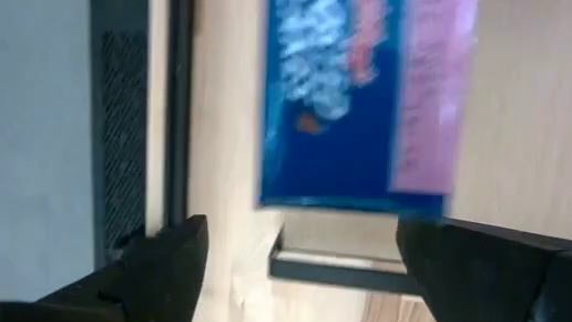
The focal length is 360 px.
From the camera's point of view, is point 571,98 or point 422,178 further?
point 571,98

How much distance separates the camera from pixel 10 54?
1.17 meters

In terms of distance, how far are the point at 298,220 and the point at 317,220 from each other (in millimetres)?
11

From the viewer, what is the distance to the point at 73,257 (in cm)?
124.6

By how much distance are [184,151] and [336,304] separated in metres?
0.22

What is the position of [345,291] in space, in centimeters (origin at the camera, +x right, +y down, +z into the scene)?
(5.9, 13.2, 36.4)

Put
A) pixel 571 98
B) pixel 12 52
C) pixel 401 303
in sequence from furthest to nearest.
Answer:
pixel 12 52 → pixel 401 303 → pixel 571 98

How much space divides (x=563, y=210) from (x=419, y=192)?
0.34 meters

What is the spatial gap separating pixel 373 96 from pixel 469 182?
0.31 m

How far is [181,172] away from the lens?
0.36 metres

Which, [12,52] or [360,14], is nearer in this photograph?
[360,14]

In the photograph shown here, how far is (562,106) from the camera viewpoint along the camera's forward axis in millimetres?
316

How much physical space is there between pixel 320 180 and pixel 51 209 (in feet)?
4.75

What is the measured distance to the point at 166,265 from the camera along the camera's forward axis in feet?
0.25

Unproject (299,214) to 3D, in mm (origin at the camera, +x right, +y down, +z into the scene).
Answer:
(7, 31, 205)

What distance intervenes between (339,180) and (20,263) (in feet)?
5.30

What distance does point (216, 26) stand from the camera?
34.2 centimetres

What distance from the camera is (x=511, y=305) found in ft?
0.21

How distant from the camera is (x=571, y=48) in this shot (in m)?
0.31

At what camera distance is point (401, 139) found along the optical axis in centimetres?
7.1

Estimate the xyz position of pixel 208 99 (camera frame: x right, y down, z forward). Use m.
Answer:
(-0.077, -0.061, 0.353)

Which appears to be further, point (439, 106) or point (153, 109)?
point (153, 109)

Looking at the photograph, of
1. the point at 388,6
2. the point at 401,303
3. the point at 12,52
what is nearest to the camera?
the point at 388,6
